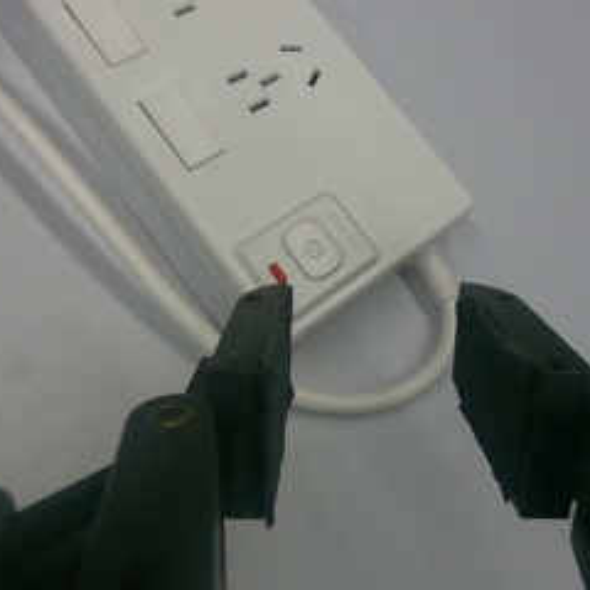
Report the longest visible dimension of the power button.
0.019 meters.
To pick up the power button, how wide is it across?
0.013 meters.
